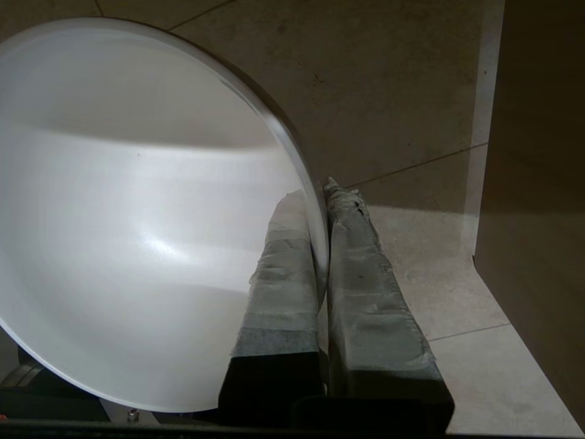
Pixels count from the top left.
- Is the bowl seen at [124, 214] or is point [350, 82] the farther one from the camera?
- Point [350, 82] is more distant.
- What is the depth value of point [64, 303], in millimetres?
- Close to 142 mm.
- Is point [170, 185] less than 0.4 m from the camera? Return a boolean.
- true
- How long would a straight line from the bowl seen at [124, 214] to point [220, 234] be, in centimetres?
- roughly 3.9 cm
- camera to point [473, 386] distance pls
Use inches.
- I'd say 31.0 in.
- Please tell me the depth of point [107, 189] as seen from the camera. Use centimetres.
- Roughly 15.2 cm.
